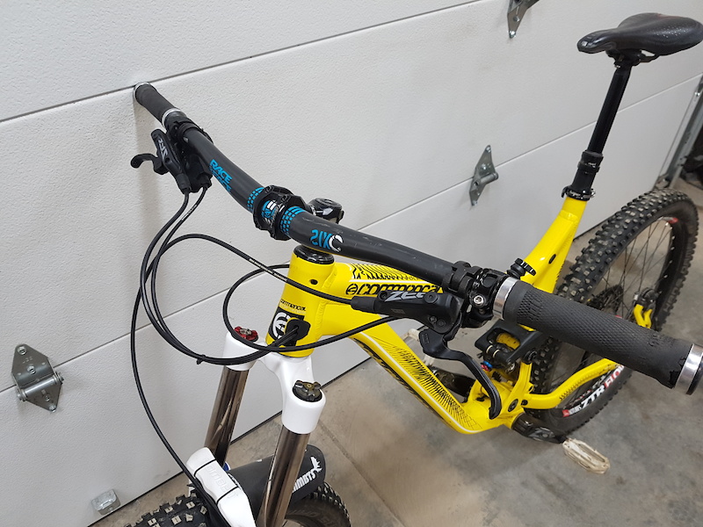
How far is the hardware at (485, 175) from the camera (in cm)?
144.4
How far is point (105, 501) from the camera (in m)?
1.228
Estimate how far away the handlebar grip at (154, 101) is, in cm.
76.2
